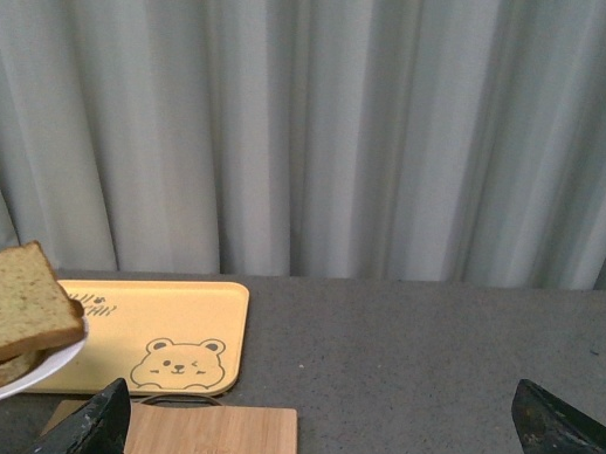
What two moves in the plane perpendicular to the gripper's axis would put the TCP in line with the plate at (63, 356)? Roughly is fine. Left 17 cm, then down 15 cm.
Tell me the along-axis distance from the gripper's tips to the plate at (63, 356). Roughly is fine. 20 cm.
